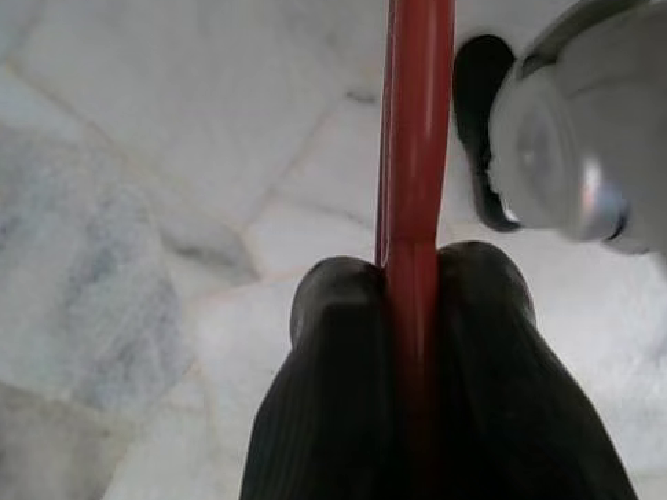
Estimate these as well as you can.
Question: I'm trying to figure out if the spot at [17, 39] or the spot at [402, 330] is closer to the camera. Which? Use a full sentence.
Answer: Between the spot at [17, 39] and the spot at [402, 330], the one closer to the camera is the spot at [402, 330].

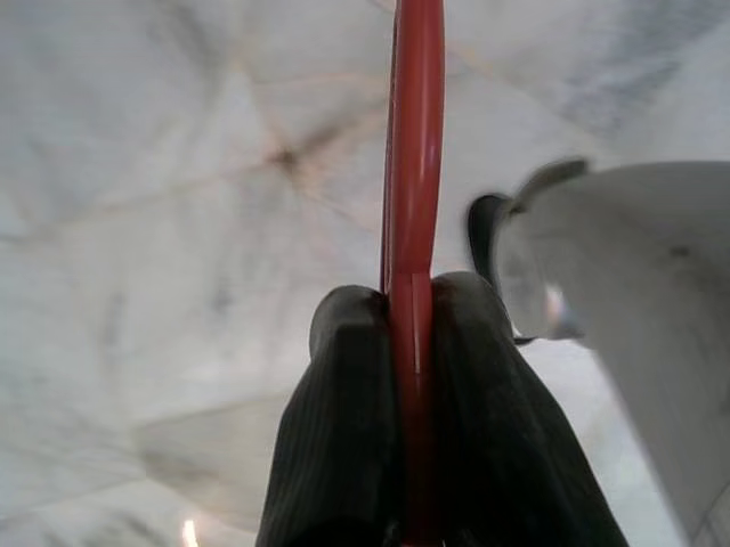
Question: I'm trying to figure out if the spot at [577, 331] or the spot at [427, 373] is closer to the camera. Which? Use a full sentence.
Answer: Between the spot at [577, 331] and the spot at [427, 373], the one closer to the camera is the spot at [427, 373].

